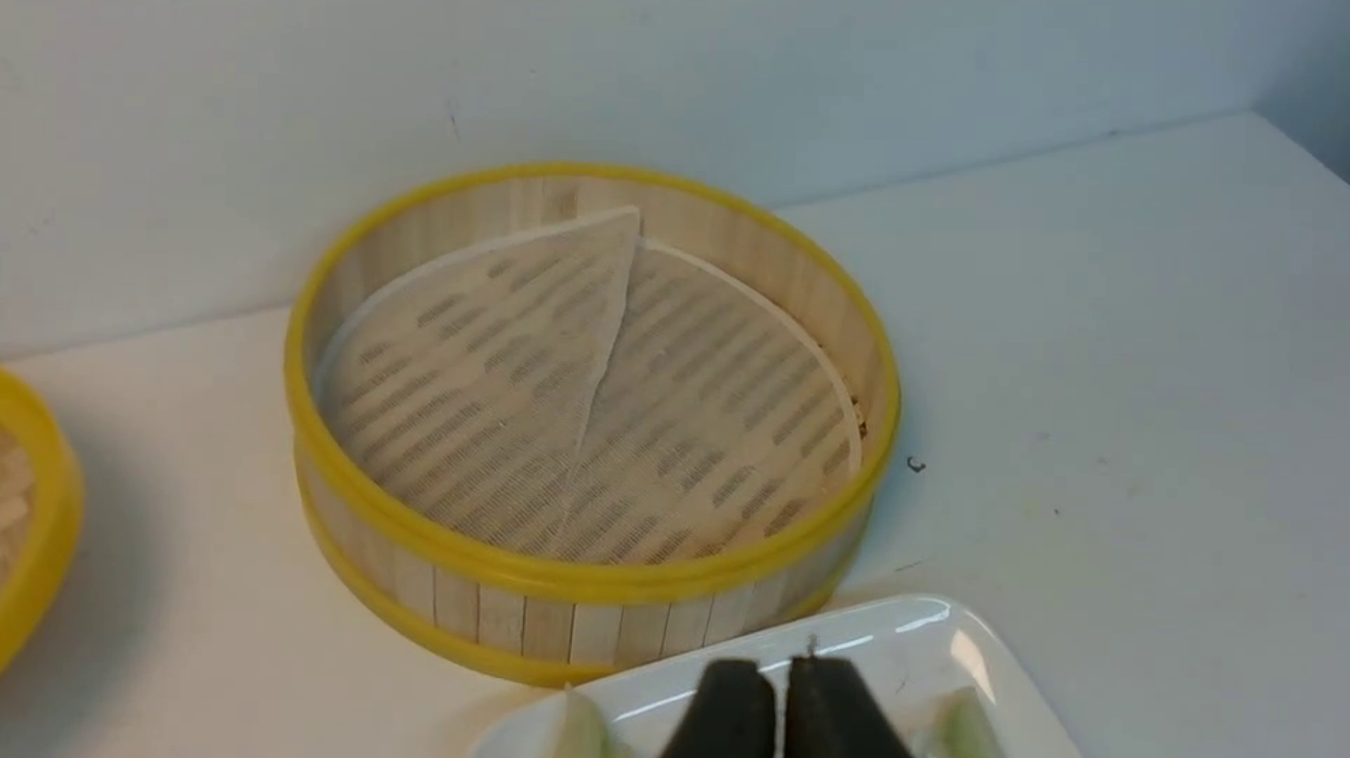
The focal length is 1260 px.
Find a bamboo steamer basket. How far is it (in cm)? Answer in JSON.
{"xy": [548, 618], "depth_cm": 46.9}
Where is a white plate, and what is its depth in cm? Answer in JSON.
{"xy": [923, 649], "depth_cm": 53.0}
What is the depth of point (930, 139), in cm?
77.3
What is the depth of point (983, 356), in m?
0.687
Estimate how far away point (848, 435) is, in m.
0.575
